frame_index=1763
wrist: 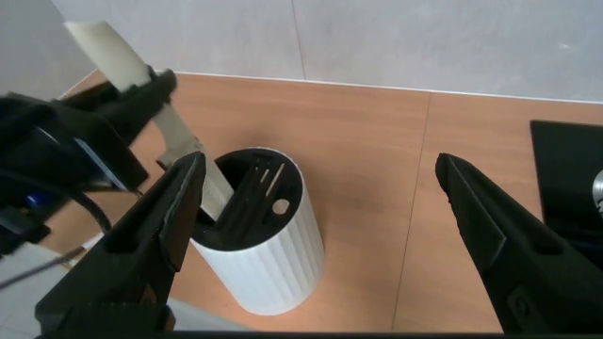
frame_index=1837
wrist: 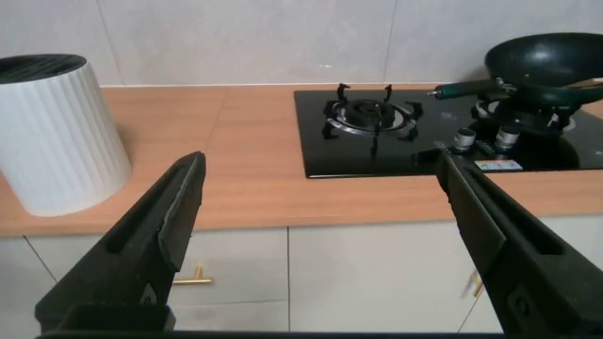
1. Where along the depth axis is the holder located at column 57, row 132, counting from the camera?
38.9 cm
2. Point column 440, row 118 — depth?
72.3 cm
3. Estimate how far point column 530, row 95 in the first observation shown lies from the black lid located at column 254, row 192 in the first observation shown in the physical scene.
58.6 cm
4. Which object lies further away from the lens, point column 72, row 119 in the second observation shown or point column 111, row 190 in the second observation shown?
point column 111, row 190 in the second observation shown
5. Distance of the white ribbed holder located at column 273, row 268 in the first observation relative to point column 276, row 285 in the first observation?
4.1 cm
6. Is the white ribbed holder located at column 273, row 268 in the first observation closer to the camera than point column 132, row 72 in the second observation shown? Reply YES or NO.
YES
